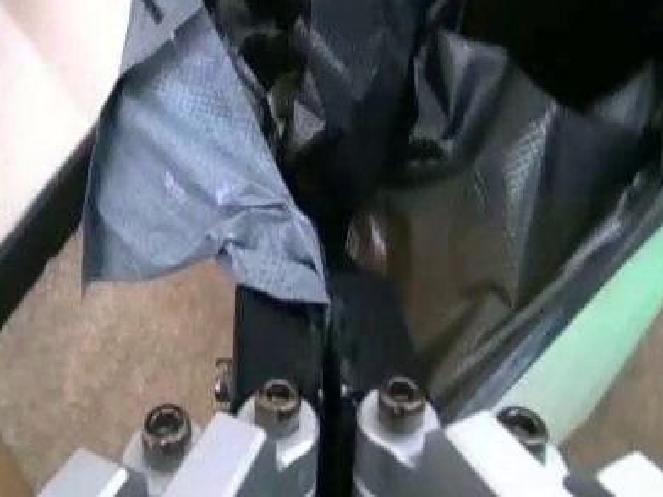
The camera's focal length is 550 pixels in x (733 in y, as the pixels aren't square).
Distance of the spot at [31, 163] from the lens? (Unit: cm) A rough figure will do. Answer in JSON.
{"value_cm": 45}

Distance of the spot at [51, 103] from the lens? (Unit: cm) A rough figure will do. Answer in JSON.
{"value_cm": 45}

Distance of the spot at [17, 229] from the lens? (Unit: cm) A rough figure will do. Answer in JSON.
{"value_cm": 47}

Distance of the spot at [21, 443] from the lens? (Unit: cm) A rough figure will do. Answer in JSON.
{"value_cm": 42}

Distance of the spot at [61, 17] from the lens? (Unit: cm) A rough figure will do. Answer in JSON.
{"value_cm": 43}

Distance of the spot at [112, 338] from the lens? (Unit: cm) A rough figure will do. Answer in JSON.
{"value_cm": 45}

